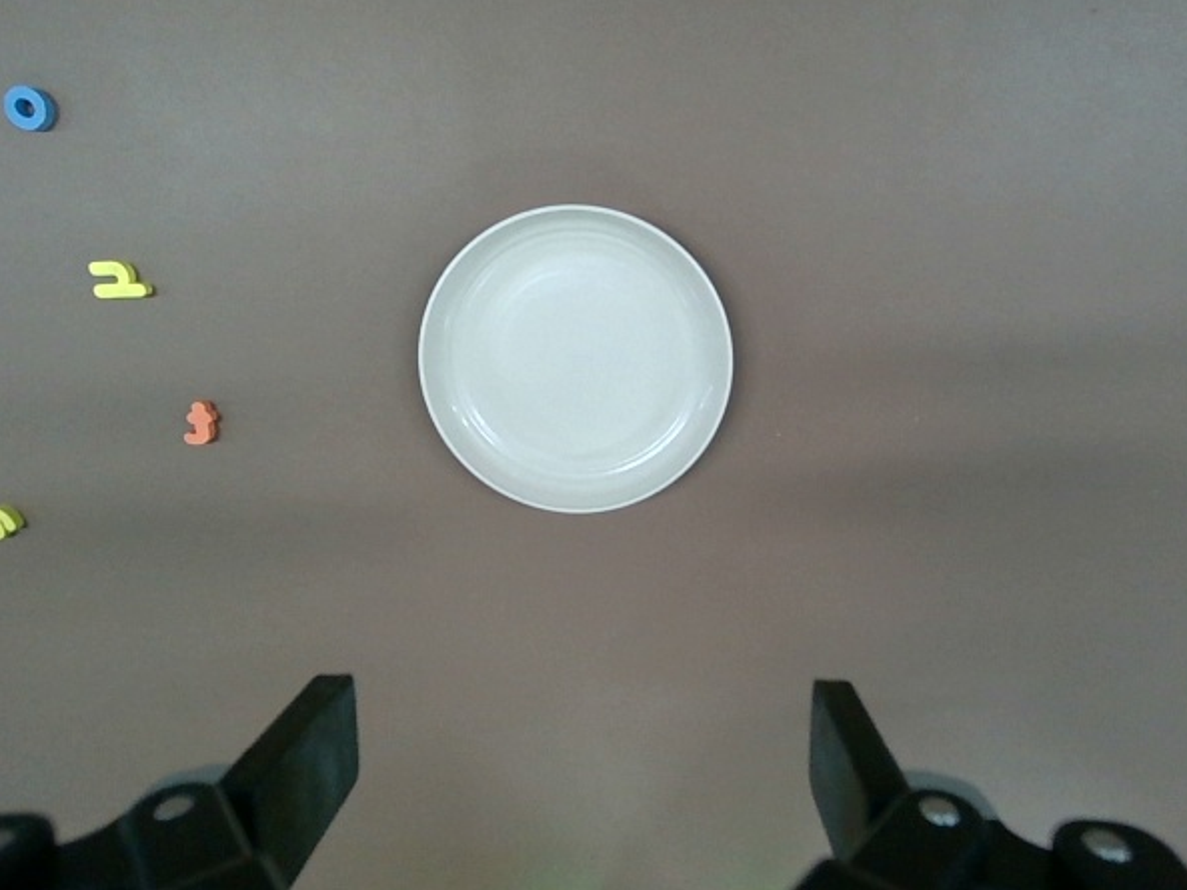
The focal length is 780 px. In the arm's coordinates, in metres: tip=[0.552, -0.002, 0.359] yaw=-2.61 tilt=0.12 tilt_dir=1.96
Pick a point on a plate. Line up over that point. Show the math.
Plate: at (577, 357)
Going straight down, the gripper lands at: (628, 377)
Gap right in the image ≈ -0.034 m
Gap up in the image ≈ 0.014 m
Image right, in the arm's axes = (cos(yaw), sin(yaw)) = (cos(-2.61), sin(-2.61)) = (-0.862, -0.507)
Image up, in the arm's axes = (-sin(yaw), cos(yaw)) = (0.507, -0.862)
Move = gap right · image right + gap up · image up = -0.034 · (-0.862, -0.507) + 0.014 · (0.507, -0.862) = (0.036, 0.005) m
New position = tip + move = (0.552, -0.002) + (0.036, 0.005) = (0.588, 0.003) m
Distance to move = √(0.036² + 0.005²) = 0.036 m
Lined up before moving (within 0.02 m)? 0.036 ≥ 0.02, so no
